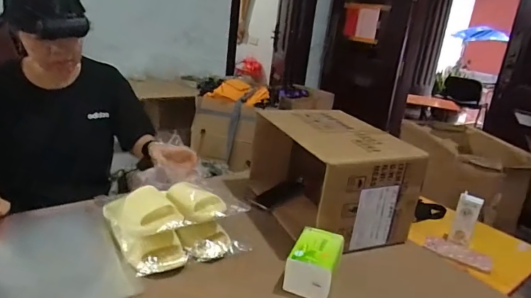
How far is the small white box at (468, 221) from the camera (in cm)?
105.2
